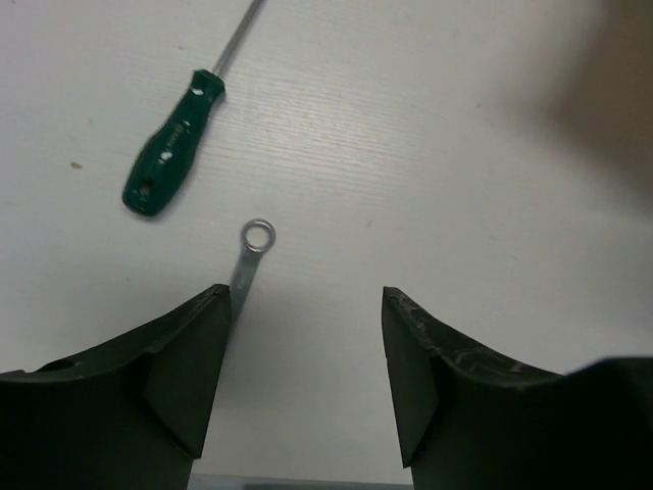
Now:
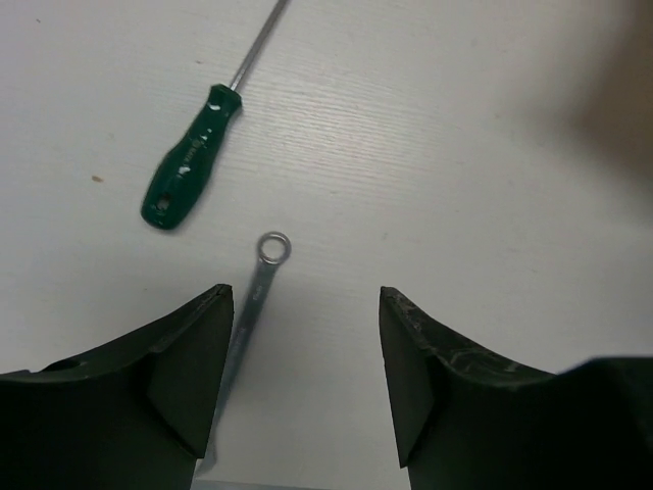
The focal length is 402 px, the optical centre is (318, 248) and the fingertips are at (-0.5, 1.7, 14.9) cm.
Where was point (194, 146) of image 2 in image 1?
[177, 131]
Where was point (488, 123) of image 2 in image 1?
[470, 112]
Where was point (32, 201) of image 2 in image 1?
[7, 188]
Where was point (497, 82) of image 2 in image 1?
[478, 72]
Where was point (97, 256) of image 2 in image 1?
[77, 244]
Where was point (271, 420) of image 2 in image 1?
[257, 415]
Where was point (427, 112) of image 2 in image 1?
[409, 101]
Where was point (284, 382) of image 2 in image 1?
[269, 375]
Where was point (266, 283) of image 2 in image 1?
[251, 272]
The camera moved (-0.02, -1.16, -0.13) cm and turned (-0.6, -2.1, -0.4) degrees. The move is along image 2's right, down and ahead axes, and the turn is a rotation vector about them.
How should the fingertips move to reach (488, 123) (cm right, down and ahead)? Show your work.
Same point in image 1: (470, 112)
Lens distortion: small
With the camera's turn undone = (470, 112) rotated by (0.6, 2.1, 0.4) degrees = (489, 106)
Disparity in y = 106 - 123 = -17 px
Pixels from centre = 106 - 248 = -142 px
Depth = (focal length × move down - pixels from centre × move ahead) / disparity = (402 × (-1.16) - (-142) × (-0.13)) / (-17) = (-466.32 - 18.46) / (-17) = -484.78 / (-17) = 28.5 cm
Right of the camera = (x - centre x) × depth / focal length = (488 - 318) × 28.5 / 402 = 12.1 cm
Down from the camera = (y - centre y) × depth / focal length = (123 - 248) × 28.5 / 402 = -8.9 cm
Offset = (right, down, depth) - fingertips = (12.1, -8.9, 28.5) - (-0.5, 1.7, 14.9) = (12.6, -10.6, 13.6) cm
Is that point where the fingertips would close? no
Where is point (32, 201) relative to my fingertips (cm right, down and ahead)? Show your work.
Same point in image 1: (7, 188)
Lens distortion: small
With the camera's turn undone = (7, 188) rotated by (0.6, 2.1, 0.4) degrees = (30, 183)
Disparity in y = 183 - 201 = -18 px
Pixels from centre = 183 - 248 = -65 px
Depth = (focal length × move down - pixels from centre × move ahead) / disparity = (402 × (-1.16) - (-65) × (-0.13)) / (-18) = (-466.32 - 8.45) / (-18) = -474.77 / (-18) = 26.4 cm
Right of the camera ≈ -19.1 cm
Down from the camera ≈ -3.1 cm
Offset = (right, down, depth) - fingertips = (-19.1, -3.1, 26.4) - (-0.5, 1.7, 14.9) = (-18.6, -4.8, 11.5) cm
Is that point where the fingertips would close? no
